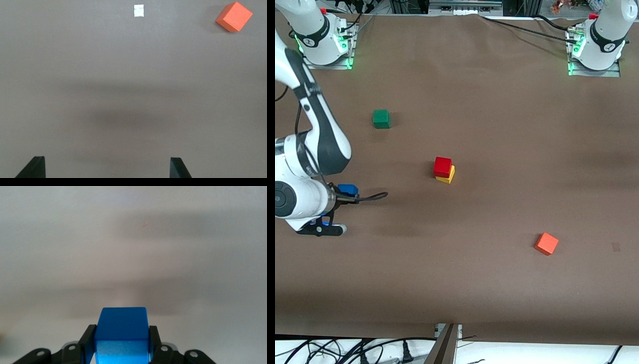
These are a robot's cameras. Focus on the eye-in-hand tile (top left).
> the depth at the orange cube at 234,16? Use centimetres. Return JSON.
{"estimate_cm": 48.4}
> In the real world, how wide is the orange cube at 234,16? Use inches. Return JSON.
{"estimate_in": 2.4}
